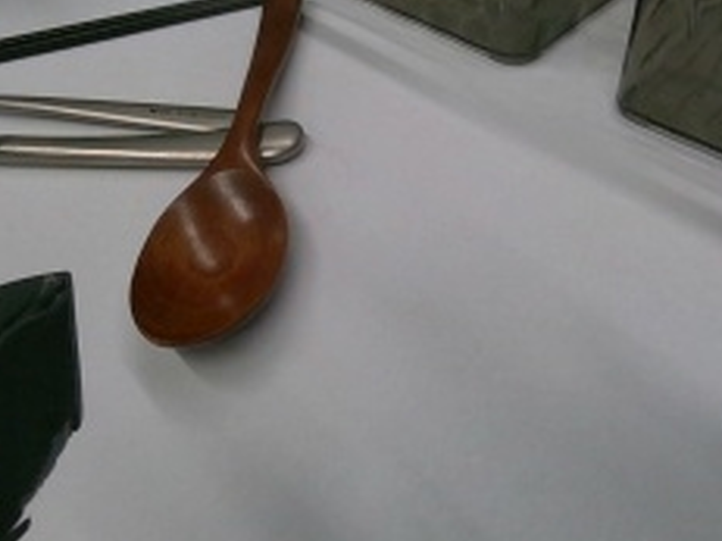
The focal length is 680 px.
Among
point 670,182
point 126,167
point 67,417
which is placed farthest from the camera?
point 126,167

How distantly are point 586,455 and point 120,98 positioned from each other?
0.203 metres

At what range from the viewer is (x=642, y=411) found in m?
0.156

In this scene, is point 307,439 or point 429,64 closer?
point 307,439

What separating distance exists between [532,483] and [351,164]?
112mm

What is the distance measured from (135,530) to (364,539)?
0.165ft

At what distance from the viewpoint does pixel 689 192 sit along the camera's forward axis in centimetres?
19.4

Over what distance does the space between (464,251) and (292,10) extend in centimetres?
13.2

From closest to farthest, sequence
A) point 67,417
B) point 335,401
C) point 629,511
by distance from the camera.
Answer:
point 67,417
point 629,511
point 335,401

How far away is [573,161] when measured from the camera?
20.7cm

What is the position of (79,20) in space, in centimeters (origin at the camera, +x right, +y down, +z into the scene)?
(-12.6, -11.2, 29.4)

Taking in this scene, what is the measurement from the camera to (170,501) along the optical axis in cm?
15.3

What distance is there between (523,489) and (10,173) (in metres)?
0.195

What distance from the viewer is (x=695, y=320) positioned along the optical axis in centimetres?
16.9

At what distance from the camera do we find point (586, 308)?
0.570 feet

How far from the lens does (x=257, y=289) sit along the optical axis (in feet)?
0.581

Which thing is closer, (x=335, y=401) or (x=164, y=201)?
(x=335, y=401)

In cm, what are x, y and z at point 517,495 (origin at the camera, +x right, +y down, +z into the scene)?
(3.3, 4.7, 14.6)

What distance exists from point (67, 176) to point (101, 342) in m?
0.075

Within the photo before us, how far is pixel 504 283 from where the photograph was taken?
18.1 centimetres

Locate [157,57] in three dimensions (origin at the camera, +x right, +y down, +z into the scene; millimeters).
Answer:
(-82, -86, 268)

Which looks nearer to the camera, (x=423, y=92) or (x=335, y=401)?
(x=335, y=401)

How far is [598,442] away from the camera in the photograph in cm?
15.2
